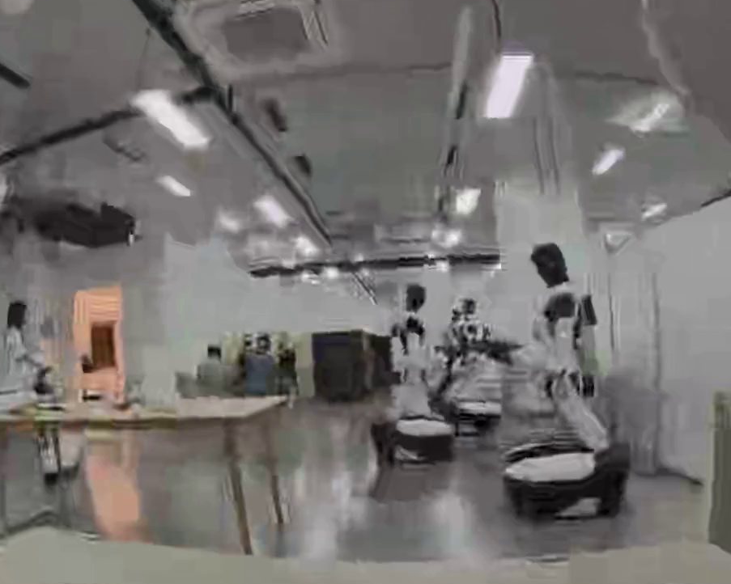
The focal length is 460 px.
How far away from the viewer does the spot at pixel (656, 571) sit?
73 centimeters
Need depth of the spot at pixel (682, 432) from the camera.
249 centimeters
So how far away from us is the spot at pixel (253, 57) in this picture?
327 centimeters
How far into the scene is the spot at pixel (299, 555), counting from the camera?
200 centimeters
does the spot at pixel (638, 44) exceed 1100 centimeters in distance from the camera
no
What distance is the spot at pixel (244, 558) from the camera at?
100 centimeters
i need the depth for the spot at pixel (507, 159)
605 centimeters
